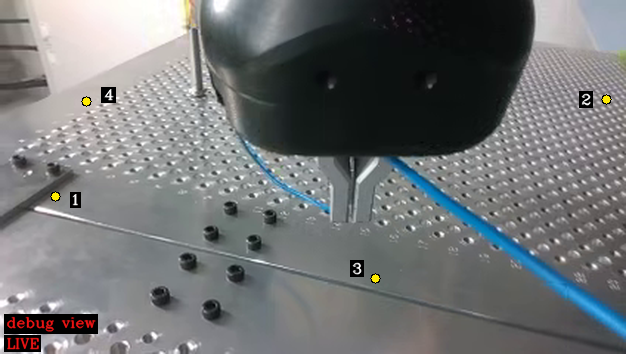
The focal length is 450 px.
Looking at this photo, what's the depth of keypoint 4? 46.3 centimetres
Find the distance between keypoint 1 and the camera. 31.9 centimetres
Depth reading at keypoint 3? 27.4 centimetres
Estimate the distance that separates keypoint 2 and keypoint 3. 49.4 centimetres
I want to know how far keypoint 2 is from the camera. 58.8 centimetres
